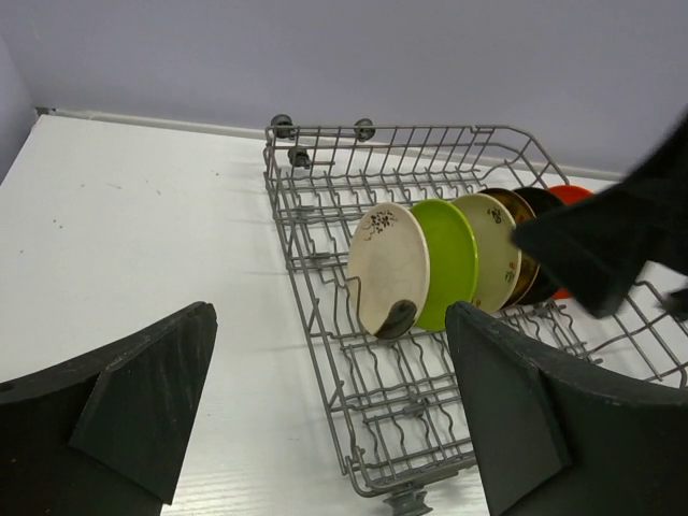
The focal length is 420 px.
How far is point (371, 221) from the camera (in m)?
0.48
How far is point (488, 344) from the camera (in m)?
0.11
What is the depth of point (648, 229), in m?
0.18
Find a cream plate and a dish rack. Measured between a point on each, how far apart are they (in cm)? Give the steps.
Cream plate: pixel (490, 220), depth ≈ 47.6 cm
Dish rack: pixel (390, 395), depth ≈ 44.8 cm
Difference in the image plane ≈ 22.2 cm
Depth difference = 47.6 - 44.8 = 2.8 cm
Distance = √(difference in the image plane² + depth difference²) = √(22.2² + 2.8²) = 22.4 cm
